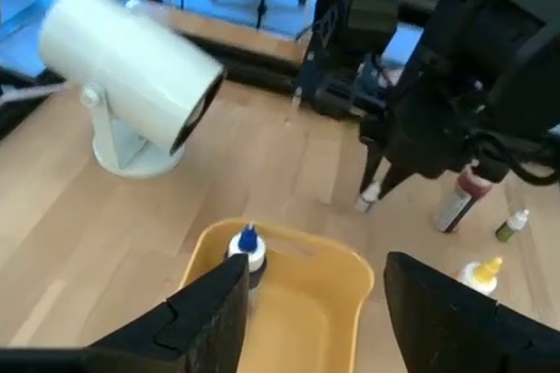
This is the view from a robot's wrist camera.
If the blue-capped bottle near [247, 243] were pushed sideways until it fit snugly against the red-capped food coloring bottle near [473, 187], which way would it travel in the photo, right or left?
right
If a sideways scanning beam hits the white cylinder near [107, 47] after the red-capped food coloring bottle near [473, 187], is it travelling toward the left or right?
left
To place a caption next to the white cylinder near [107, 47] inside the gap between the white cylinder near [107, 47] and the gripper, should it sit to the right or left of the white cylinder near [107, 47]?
right
